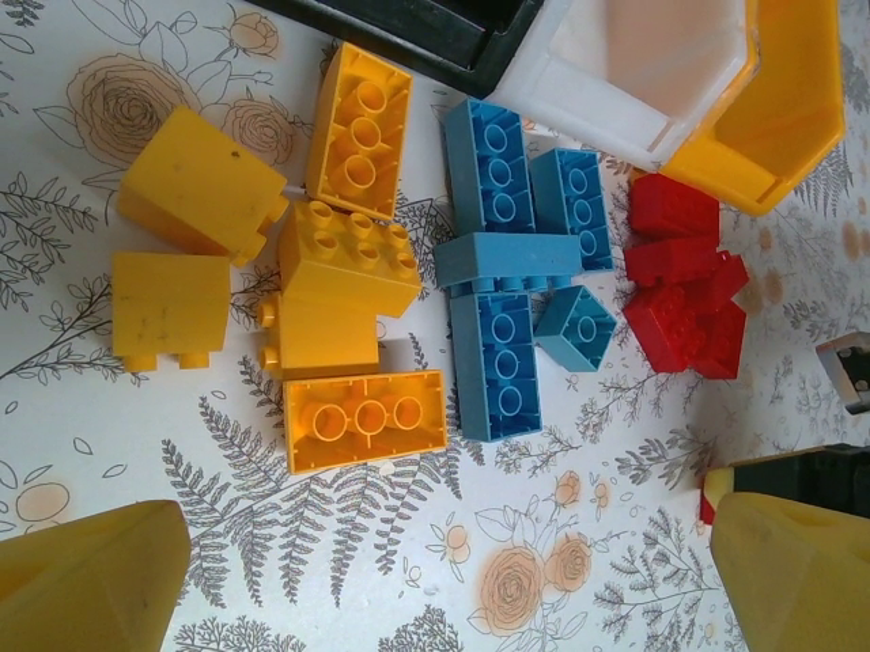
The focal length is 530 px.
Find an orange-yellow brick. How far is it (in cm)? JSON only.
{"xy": [195, 186], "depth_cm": 15.9}
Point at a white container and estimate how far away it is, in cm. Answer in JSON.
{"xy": [623, 75], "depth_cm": 32.5}
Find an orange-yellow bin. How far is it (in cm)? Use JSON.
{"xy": [738, 175], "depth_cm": 32.8}
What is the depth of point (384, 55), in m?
0.207
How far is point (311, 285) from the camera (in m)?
0.185
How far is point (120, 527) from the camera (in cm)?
7.9
